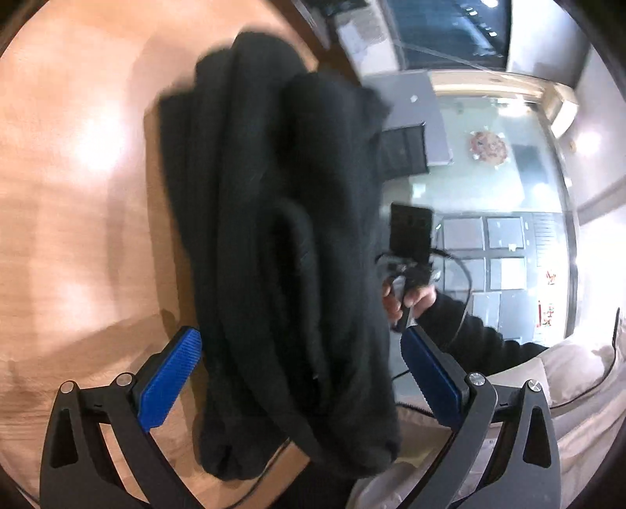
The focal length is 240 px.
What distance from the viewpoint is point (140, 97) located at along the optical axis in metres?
0.086

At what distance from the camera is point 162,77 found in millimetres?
95

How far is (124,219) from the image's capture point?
0.091m

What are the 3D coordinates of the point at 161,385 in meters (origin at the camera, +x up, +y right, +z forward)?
(-0.045, -0.052, 0.068)

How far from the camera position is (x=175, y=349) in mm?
83

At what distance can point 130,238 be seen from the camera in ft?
0.310

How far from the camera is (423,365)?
0.085m

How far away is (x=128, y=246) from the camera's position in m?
0.093

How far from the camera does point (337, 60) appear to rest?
1.056 m

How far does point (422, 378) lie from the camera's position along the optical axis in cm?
8.5
